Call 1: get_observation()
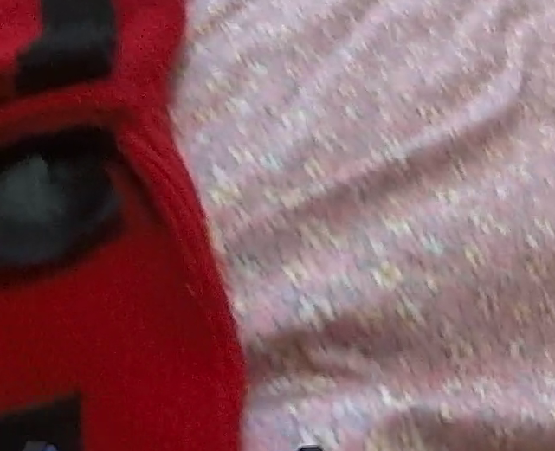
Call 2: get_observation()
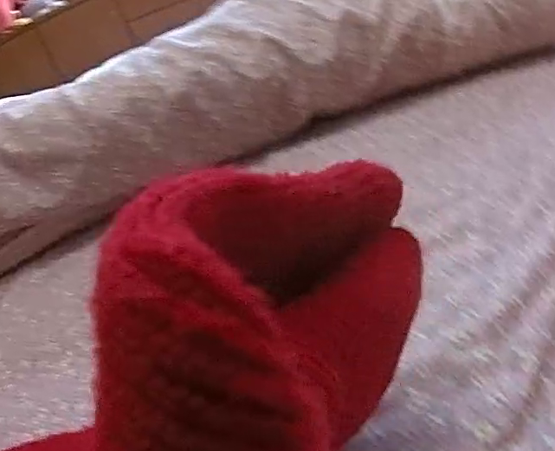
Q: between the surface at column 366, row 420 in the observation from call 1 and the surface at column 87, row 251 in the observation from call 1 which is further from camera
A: The surface at column 87, row 251 in the observation from call 1.
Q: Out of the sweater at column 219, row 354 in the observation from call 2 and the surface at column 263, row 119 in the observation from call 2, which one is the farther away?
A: The surface at column 263, row 119 in the observation from call 2.
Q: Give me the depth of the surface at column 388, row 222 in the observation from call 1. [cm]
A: 20.1 centimeters.
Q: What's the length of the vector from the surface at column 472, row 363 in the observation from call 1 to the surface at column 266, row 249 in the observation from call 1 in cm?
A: 8.9 centimeters.
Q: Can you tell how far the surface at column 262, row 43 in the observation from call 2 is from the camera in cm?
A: 58.8 centimeters.
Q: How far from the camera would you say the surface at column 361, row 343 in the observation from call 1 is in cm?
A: 18.1 centimeters.
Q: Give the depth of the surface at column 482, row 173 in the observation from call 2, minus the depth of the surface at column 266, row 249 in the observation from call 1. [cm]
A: 26.0 centimeters.
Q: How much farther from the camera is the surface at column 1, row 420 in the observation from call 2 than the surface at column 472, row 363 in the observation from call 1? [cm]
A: 18.3 centimeters.
